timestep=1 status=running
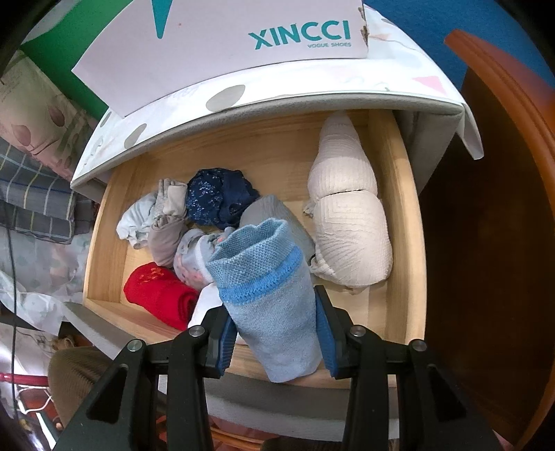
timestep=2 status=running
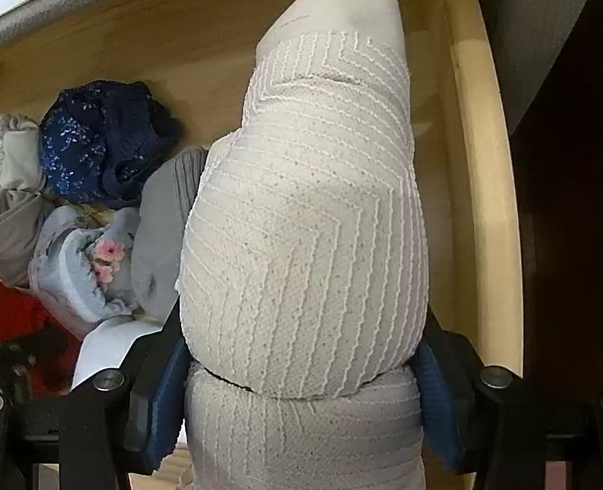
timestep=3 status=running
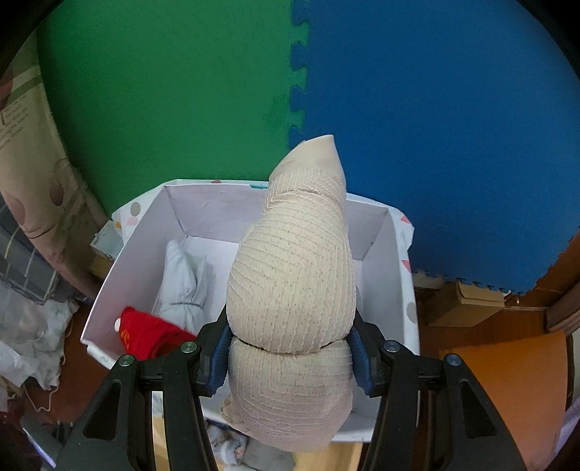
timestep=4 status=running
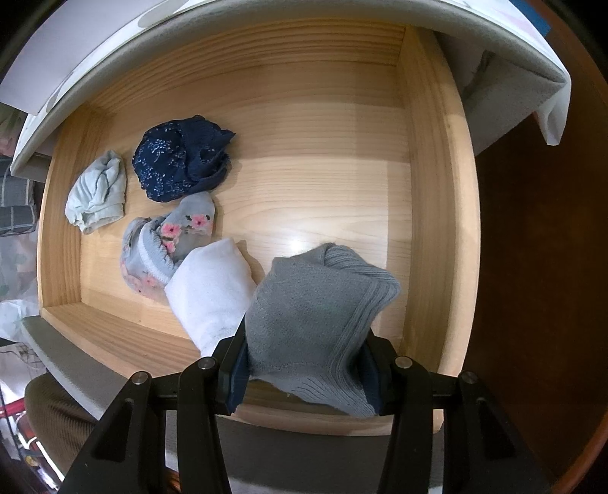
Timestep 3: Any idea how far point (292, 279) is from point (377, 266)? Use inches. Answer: ~8.1 in
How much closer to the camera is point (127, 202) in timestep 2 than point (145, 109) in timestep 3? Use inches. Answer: 4.7 in
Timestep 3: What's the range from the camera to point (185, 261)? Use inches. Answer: ~9.9 in
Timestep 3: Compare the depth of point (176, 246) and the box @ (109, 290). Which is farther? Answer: Point (176, 246)
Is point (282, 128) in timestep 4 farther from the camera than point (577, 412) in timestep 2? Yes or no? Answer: Yes
